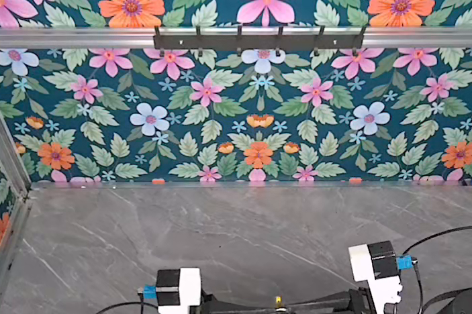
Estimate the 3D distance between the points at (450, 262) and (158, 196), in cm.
69.6
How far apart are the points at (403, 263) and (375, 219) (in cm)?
66.8
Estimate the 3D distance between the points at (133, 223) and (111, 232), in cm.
5.6
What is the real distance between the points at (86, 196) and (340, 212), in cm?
62.4
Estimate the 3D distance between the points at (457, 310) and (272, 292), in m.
0.57
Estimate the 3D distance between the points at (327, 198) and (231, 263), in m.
0.31
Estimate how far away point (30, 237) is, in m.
1.13
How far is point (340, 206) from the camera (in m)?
1.20
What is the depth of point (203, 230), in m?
1.14
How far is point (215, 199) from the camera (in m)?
1.20
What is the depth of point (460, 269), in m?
1.08
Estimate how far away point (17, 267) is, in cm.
108.7
